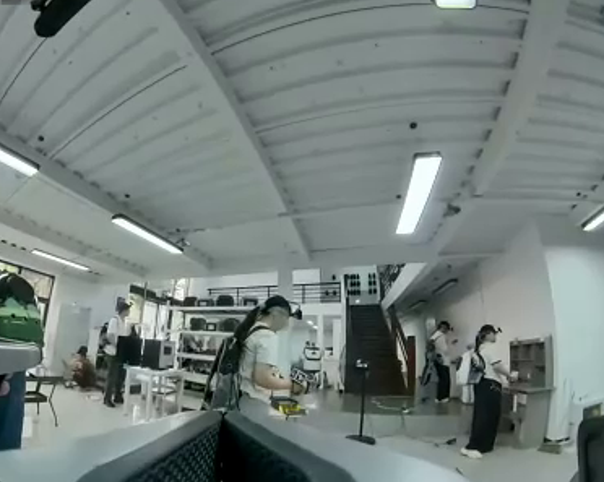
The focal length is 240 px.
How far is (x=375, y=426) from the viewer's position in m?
2.988

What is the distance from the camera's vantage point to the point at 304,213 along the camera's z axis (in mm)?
2778

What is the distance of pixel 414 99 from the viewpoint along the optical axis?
1.789 metres

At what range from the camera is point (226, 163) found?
2307 millimetres

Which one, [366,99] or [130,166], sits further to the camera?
[130,166]

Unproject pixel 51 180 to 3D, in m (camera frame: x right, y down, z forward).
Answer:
(-2.472, -0.788, 1.710)

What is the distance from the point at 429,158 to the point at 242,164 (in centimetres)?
156.7

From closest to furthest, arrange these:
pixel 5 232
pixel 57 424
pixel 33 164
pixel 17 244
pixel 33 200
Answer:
pixel 33 164 → pixel 57 424 → pixel 33 200 → pixel 5 232 → pixel 17 244

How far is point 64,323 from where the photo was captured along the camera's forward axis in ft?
11.662

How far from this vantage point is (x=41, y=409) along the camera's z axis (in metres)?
1.583

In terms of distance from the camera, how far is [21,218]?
7.810 feet

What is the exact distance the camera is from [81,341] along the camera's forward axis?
377.2 cm

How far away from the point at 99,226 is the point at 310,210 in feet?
10.597

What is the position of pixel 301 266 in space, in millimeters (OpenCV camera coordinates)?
(-6, 444, 4332)

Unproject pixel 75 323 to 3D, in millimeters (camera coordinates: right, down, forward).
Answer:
(-5052, 1727, 3779)

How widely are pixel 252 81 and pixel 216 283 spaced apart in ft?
15.389

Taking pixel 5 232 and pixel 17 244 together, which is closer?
pixel 5 232

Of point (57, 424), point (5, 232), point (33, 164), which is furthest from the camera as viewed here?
point (5, 232)

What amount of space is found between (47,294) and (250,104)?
6.123 meters

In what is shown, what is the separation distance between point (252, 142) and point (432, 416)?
159.00 inches

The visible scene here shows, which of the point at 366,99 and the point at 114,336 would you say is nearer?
the point at 366,99

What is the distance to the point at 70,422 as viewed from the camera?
161.2 cm

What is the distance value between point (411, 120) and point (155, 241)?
3075 mm
